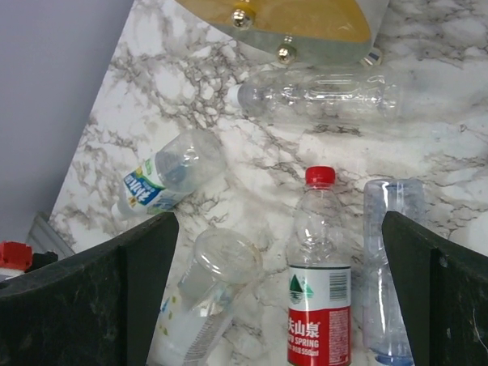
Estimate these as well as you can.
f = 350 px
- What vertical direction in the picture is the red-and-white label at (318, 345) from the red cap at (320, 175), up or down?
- down
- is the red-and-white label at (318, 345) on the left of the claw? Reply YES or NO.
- NO
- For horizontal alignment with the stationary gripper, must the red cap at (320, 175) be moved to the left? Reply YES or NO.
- YES
